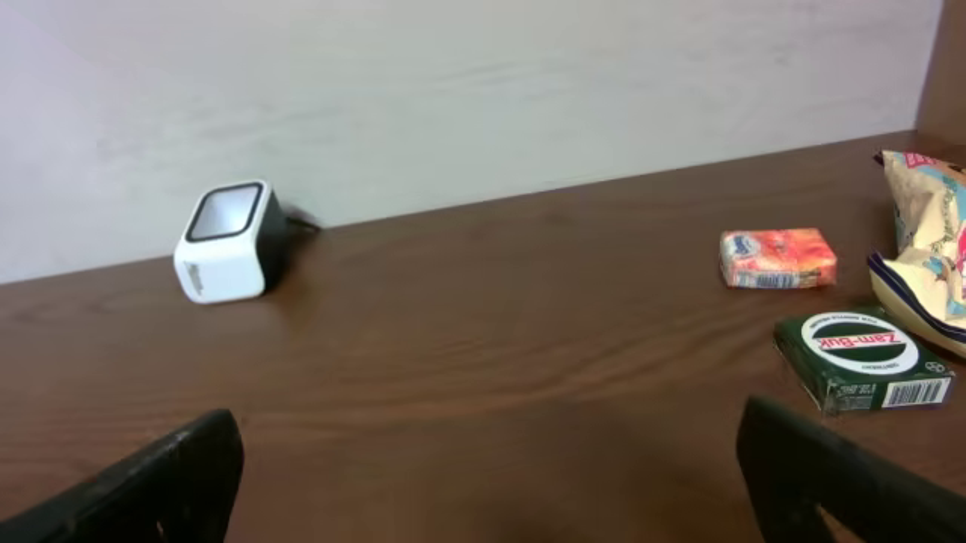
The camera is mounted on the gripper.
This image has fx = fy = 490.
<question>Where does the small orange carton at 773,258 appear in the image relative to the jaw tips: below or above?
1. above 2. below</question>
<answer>1. above</answer>
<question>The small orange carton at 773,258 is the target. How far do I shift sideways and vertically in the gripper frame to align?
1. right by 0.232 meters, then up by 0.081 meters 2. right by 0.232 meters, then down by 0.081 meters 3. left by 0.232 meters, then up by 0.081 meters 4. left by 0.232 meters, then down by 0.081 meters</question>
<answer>2. right by 0.232 meters, then down by 0.081 meters</answer>
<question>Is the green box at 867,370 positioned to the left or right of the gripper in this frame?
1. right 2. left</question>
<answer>1. right</answer>
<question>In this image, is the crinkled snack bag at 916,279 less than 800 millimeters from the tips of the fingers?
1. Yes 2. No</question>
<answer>1. Yes</answer>
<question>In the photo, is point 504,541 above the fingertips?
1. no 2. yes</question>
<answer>1. no</answer>
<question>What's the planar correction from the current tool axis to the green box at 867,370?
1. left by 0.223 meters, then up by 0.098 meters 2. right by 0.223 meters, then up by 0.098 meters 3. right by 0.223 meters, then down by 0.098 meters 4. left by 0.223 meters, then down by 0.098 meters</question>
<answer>3. right by 0.223 meters, then down by 0.098 meters</answer>
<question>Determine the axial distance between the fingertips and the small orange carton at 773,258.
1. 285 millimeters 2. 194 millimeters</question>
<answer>1. 285 millimeters</answer>
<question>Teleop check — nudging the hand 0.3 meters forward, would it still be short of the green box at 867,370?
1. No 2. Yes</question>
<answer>1. No</answer>
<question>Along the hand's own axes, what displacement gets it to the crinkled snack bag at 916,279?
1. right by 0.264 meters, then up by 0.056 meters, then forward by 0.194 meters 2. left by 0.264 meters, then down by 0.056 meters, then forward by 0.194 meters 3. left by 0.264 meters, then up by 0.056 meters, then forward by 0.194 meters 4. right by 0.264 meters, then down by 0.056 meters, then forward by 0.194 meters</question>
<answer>4. right by 0.264 meters, then down by 0.056 meters, then forward by 0.194 meters</answer>
